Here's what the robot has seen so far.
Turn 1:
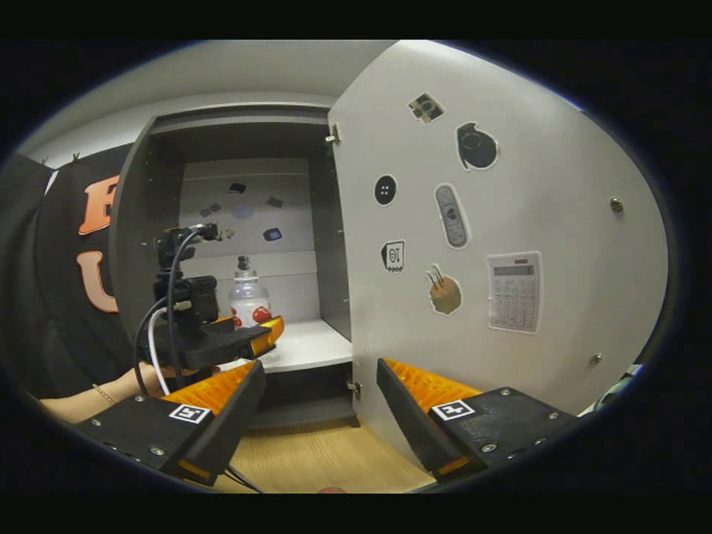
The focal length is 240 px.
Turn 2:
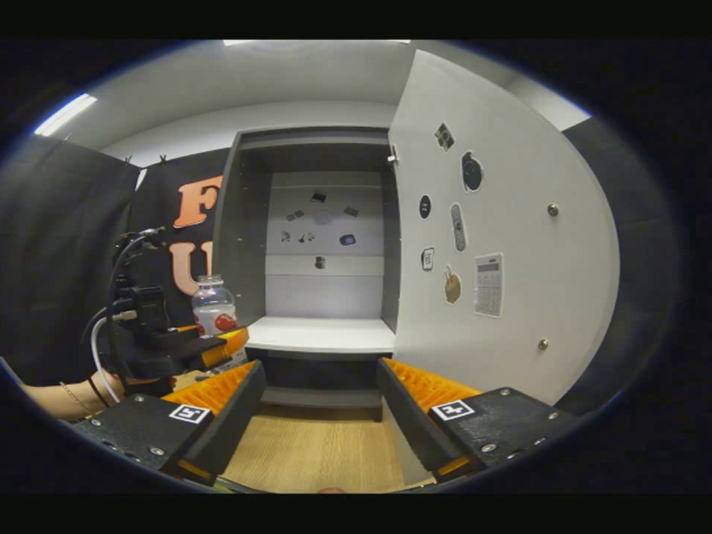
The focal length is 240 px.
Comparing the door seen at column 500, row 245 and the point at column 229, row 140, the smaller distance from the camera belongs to the door seen at column 500, row 245.
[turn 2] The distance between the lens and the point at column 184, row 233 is 27.7 inches.
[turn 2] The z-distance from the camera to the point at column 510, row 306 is 5.0 inches.
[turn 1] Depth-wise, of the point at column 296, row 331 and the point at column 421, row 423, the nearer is the point at column 421, row 423.
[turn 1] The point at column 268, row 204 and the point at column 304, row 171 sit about 5.3 inches from each other.
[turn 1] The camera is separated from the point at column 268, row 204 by 19.9 inches.
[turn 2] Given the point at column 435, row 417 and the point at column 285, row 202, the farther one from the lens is the point at column 285, row 202.
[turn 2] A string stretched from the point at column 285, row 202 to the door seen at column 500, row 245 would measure 22.3 inches.
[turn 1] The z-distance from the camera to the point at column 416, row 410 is 3.2 inches.
